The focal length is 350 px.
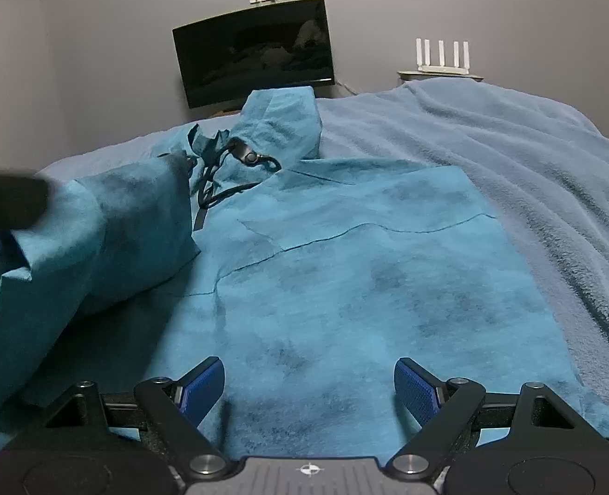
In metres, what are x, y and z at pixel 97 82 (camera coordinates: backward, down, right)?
(-1.801, -1.123, -1.358)

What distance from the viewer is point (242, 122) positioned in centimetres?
49.0

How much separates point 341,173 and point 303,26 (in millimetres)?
1508

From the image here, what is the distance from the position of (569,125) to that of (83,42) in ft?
8.40

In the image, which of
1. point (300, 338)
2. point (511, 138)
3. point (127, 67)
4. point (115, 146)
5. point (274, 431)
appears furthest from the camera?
point (127, 67)

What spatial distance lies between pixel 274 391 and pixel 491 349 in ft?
0.45

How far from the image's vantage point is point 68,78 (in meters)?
1.77

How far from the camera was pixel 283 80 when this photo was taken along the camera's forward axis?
1.67 m

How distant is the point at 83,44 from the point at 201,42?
3.193 ft

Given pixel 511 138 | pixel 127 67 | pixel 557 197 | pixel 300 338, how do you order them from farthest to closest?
pixel 127 67, pixel 511 138, pixel 557 197, pixel 300 338

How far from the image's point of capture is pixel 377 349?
19.9cm

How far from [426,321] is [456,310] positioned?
0.079 feet

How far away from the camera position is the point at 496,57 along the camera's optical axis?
1554mm

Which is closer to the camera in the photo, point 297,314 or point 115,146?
point 297,314

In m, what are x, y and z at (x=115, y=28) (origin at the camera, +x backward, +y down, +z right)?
(-1.635, -1.423, -1.190)

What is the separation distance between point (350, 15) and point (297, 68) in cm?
44.8

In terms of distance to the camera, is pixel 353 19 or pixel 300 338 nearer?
pixel 300 338

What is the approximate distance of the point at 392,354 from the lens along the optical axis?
0.19 m

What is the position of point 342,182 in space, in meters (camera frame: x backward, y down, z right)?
(-0.411, -0.079, 0.045)

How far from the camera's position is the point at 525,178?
34.3 centimetres

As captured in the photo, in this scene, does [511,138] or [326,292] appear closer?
[326,292]

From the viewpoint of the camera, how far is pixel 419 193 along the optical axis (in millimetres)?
348

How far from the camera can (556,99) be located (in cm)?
159.1
